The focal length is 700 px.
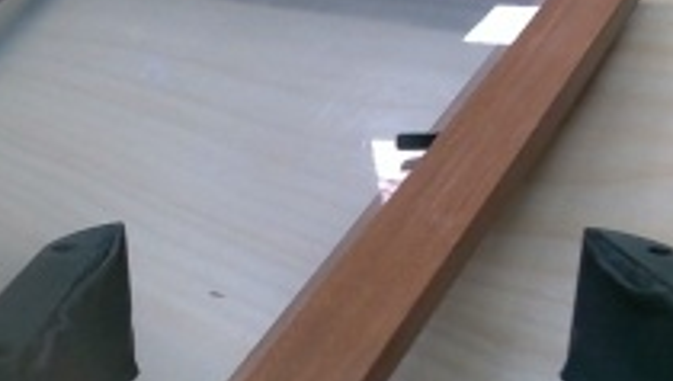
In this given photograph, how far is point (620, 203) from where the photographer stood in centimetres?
16.1

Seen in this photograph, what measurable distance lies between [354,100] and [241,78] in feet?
0.15

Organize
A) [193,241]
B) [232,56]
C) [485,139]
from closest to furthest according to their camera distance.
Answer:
[485,139]
[193,241]
[232,56]

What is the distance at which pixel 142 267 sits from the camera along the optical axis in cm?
19.4

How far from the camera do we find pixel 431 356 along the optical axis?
0.498ft

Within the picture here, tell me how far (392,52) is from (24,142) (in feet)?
0.45

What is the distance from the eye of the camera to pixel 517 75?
166mm

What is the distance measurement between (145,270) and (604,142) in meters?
0.12

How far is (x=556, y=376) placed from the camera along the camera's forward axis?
0.14 metres

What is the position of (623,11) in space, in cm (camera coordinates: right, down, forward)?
(7.1, -4.4, 18.1)

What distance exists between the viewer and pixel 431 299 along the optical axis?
11.0 centimetres

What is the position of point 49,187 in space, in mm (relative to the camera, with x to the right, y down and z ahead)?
(-97, -1, 229)

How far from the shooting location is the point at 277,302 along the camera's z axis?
17.3 cm

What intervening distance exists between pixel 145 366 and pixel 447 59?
120 mm

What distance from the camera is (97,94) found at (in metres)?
0.25

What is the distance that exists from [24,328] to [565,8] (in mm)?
155

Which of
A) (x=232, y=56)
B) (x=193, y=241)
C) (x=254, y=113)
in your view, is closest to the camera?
(x=193, y=241)

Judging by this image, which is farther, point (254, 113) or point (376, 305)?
point (254, 113)

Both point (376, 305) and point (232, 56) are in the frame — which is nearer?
point (376, 305)

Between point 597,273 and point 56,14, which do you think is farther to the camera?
point 56,14

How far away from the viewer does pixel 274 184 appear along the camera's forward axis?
19.8cm

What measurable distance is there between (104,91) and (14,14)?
96mm

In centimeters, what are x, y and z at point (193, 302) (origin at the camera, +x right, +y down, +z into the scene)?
(-3.8, 3.0, 18.1)
